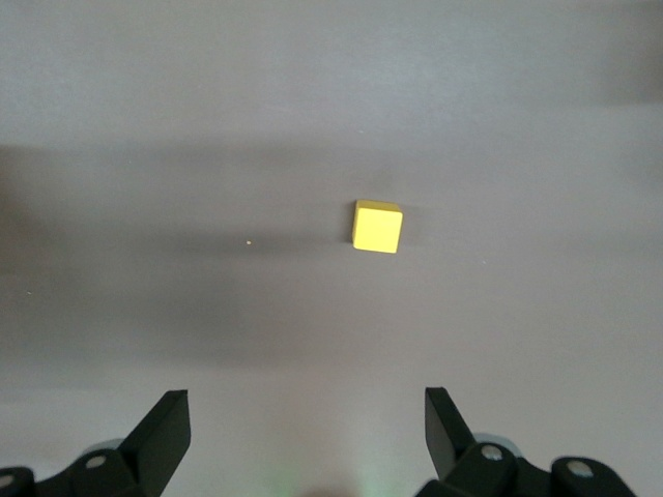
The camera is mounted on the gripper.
Check whether the distance from the camera to the surface at [48, 158] is below 9 in.
No

Give me the depth of the surface at [408, 33]. [inches] Leave out the unit.
16.8

Quick check: how far is the surface at [423, 99] from the surface at [48, 158]? [inches] Leave out the unit.
17.6

